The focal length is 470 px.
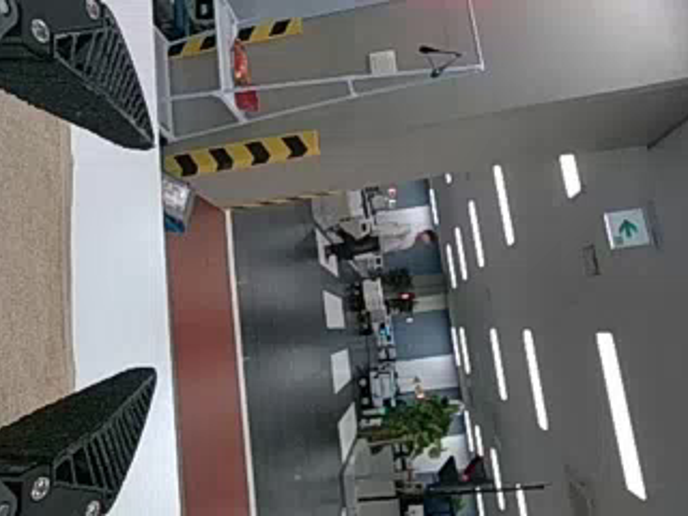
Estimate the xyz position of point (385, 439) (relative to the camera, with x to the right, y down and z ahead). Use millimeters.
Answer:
(737, 3213, 8259)

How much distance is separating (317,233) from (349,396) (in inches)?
113.46

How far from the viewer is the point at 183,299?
2.559m

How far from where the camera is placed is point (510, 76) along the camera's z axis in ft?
7.066

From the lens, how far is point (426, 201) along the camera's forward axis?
10.127 metres

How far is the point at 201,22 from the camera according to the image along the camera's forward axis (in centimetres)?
244.8

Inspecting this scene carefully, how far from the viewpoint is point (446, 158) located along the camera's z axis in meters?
2.626

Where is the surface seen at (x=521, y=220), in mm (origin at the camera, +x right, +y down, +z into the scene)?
(2197, -466, 5815)

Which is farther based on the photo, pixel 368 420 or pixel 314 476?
pixel 368 420

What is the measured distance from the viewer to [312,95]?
89.51 inches

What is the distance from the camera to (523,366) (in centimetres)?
680.3

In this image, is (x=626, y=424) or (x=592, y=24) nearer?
(x=592, y=24)

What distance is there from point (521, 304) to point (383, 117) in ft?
16.012

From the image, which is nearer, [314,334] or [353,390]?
[314,334]

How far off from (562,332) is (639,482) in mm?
1638

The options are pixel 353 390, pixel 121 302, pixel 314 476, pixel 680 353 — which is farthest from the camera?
pixel 353 390

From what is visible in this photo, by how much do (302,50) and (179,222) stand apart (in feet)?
3.441

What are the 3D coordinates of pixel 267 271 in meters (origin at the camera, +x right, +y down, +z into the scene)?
(-0.685, 0.125, 4.177)

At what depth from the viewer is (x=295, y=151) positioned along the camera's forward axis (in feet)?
7.554

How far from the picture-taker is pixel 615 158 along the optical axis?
128.01 inches

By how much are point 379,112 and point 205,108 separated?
868mm

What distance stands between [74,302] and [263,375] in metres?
3.416

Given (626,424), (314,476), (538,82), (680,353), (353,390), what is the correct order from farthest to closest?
(353,390) → (314,476) → (626,424) → (680,353) → (538,82)
